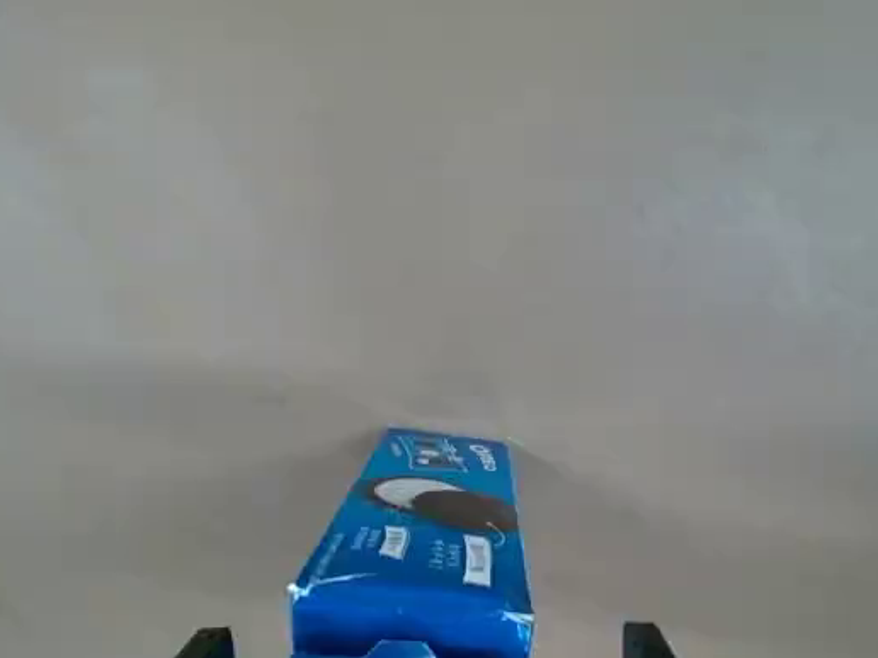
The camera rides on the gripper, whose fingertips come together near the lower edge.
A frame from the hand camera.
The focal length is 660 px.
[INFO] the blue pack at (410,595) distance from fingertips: 1.1 cm
